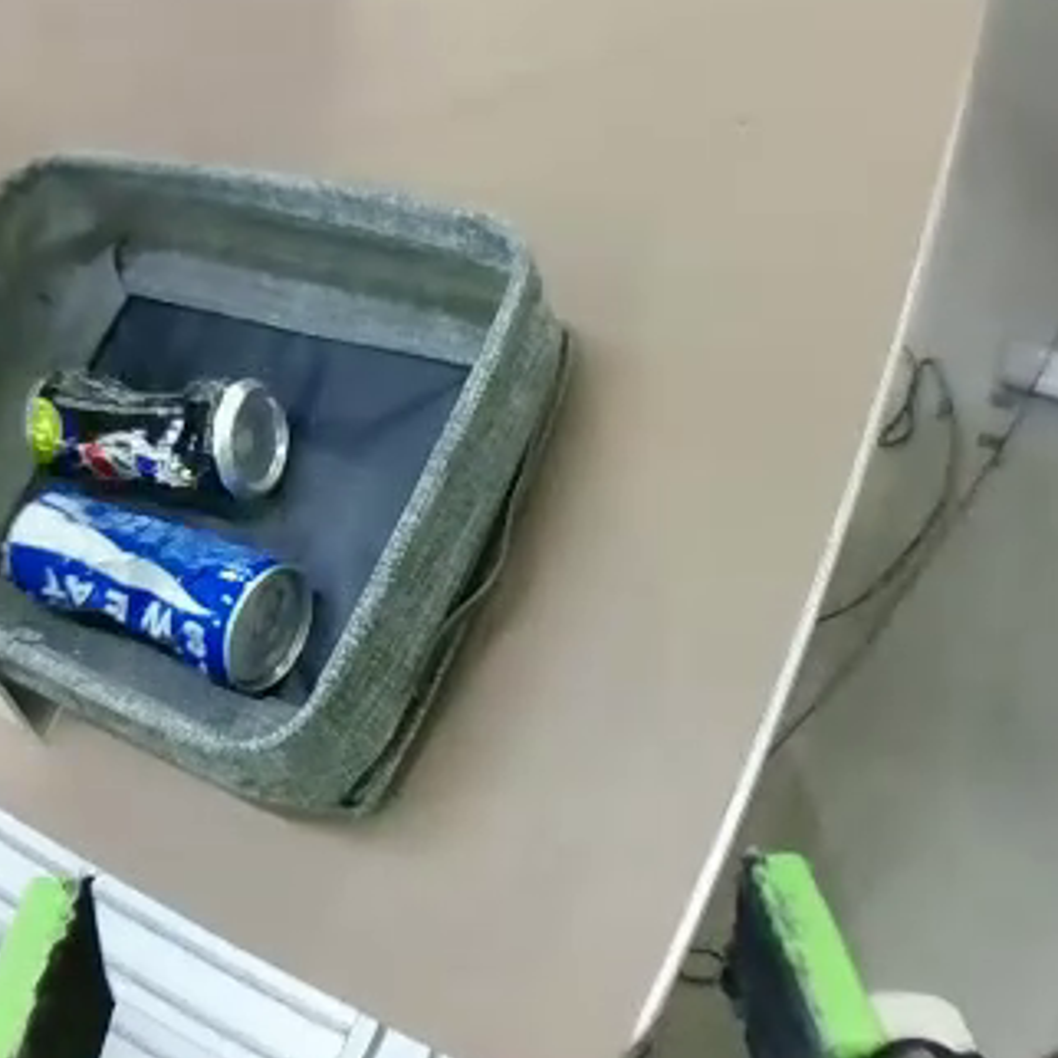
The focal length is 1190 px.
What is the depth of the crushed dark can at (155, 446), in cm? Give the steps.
True size ≈ 3.9 cm
Opposite edges: (154, 484), (157, 392)
Size in pixels = √((157 − 154)² + (484 − 392)²) = 92 px
Depth = focal length × true size / size in pixels = 1190 × 3.9 / 92 = 50.4 cm
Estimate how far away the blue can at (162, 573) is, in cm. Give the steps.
True size ≈ 4.8 cm
Opposite edges: (135, 634), (184, 526)
Size in pixels = √((184 − 135)² + (634 − 526)²) = 119 px
Depth = focal length × true size / size in pixels = 1190 × 4.8 / 119 = 48.0 cm
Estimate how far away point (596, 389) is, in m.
0.48
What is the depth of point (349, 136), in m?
0.58
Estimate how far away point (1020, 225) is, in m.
1.36
